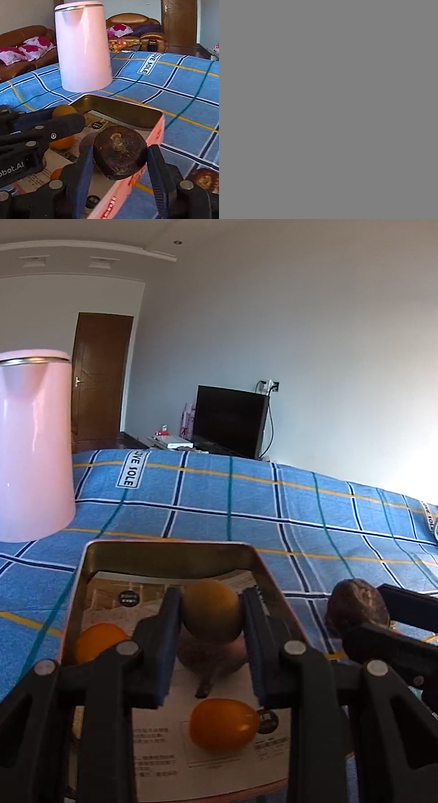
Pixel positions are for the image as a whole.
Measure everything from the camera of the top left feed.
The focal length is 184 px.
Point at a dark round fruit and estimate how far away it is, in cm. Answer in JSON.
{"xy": [120, 155], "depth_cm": 11.1}
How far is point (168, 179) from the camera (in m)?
0.080
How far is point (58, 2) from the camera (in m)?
3.854
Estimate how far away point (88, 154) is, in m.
0.106
